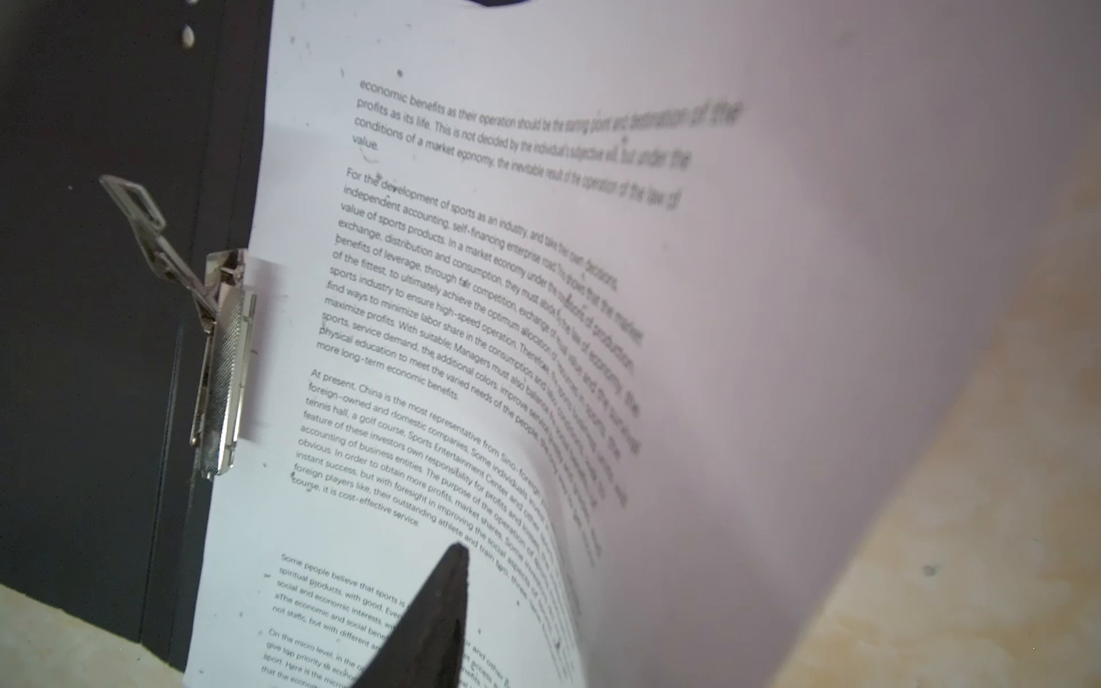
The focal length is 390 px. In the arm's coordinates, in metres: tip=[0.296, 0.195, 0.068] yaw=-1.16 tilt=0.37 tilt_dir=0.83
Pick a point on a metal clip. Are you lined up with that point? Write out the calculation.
Metal clip: pixel (223, 299)
Spot straight below the gripper: (563, 472)
Error right in the picture ≈ -0.118 m
Error up in the picture ≈ 0.060 m
Picture right, in the arm's axes = (cos(yaw), sin(yaw)) = (cos(-1.16), sin(-1.16)) = (0.399, -0.917)
Picture up, in the arm's axes = (-sin(yaw), cos(yaw)) = (0.917, 0.399)
Move = error right × picture right + error up × picture up = -0.118 × (0.399, -0.917) + 0.060 × (0.917, 0.399) = (0.008, 0.132) m
Goal = tip + move = (0.296, 0.195) + (0.008, 0.132) = (0.304, 0.327) m
Distance to move = √(0.008² + 0.132²) = 0.132 m
Lined up (within 0.02 m)? 0.132 ≥ 0.02, so no
